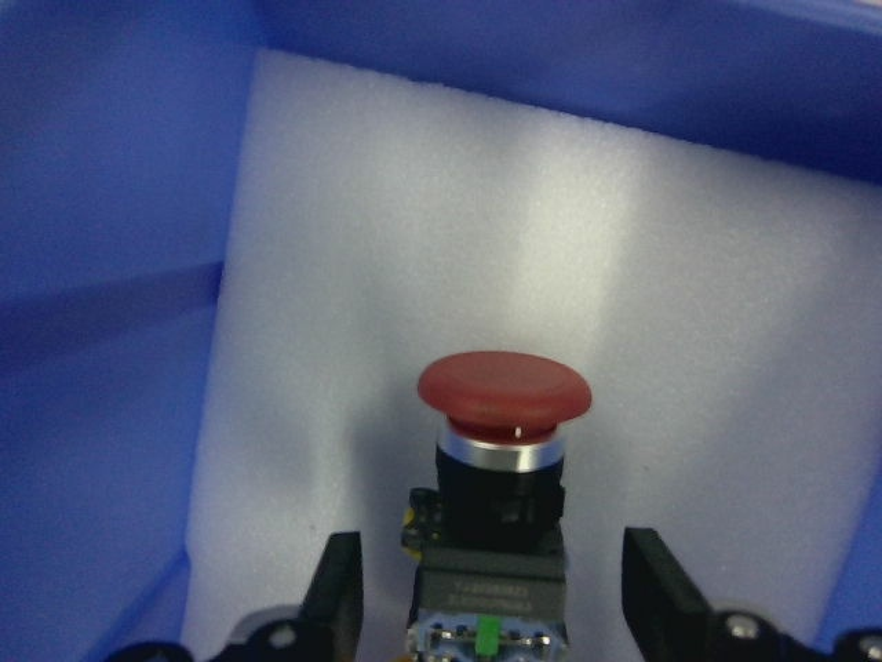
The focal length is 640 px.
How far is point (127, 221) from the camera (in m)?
0.116
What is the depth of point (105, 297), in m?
0.115
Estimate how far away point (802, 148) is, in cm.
14.7
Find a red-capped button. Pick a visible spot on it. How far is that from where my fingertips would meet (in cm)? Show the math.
Where the fingertips would meet: at (490, 562), depth ~ 16.0 cm
Red-capped button: at (500, 396), depth ~ 13.6 cm
Ahead = object depth - fingertip depth = 13.6 - 16.0 = -2.4 cm
Right of the fingertips ~ 0.0 cm
Down from the fingertips ~ -4.4 cm
Total distance = sqrt(ahead**2 + right**2 + down**2) = sqrt((-2.4)**2 + 0.0**2 + (-4.4)**2) = 5.0 cm
